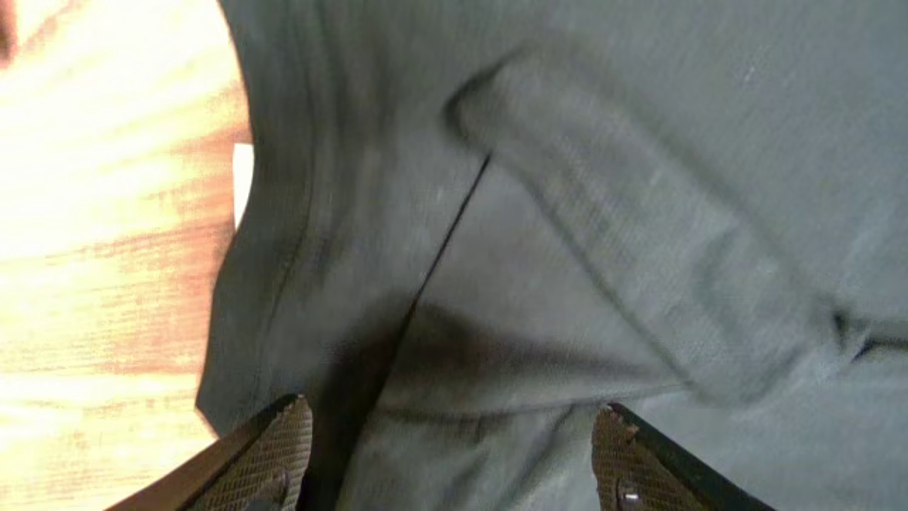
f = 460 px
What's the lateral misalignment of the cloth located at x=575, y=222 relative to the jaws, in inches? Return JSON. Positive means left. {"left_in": -1.7}
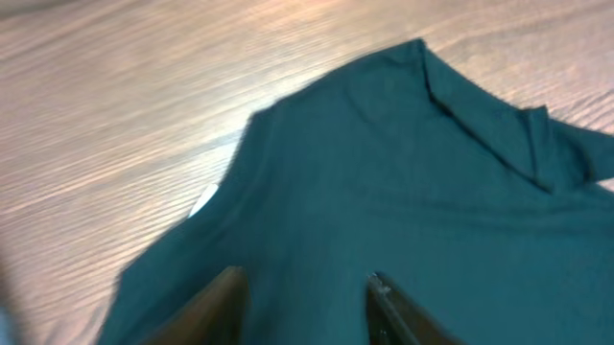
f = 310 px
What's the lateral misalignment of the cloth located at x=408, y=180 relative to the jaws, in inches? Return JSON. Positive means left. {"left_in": -3.5}
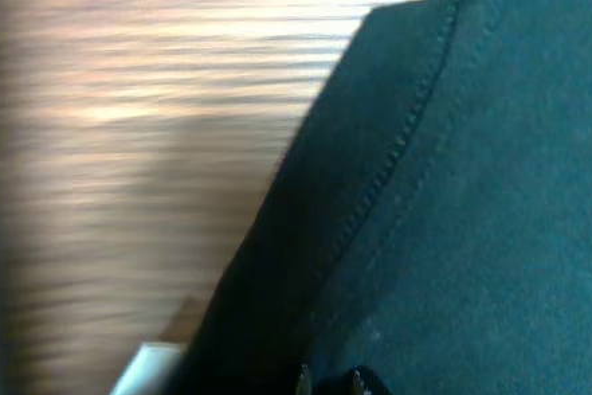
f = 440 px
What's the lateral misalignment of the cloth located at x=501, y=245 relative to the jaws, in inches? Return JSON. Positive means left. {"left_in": -1.5}
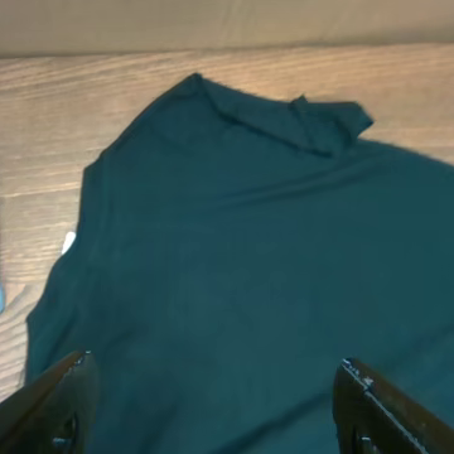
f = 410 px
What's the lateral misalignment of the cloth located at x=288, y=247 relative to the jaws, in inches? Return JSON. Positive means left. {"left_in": -2.9}
